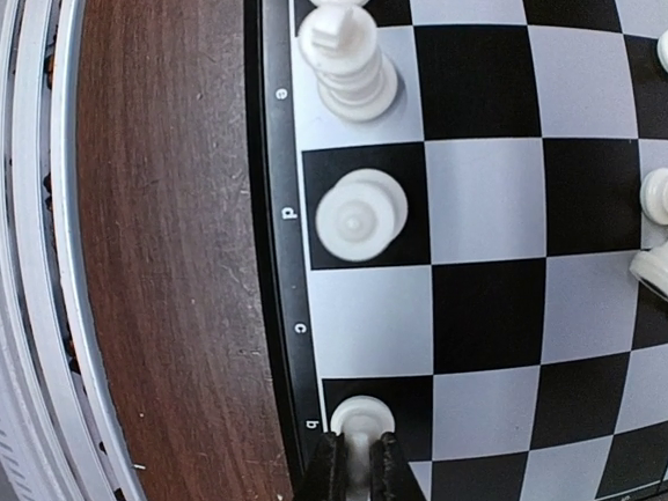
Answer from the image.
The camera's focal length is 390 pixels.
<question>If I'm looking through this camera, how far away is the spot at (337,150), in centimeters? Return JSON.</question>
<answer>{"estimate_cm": 9.8}</answer>
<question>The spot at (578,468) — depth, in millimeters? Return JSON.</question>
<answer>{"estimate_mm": 102}</answer>
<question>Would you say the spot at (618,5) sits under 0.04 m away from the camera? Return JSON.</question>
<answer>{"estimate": false}</answer>
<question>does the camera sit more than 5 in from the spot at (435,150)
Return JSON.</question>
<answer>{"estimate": false}</answer>
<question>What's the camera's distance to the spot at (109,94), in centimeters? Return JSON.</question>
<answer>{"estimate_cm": 12.4}</answer>
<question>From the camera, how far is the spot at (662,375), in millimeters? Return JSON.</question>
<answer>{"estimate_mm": 92}</answer>
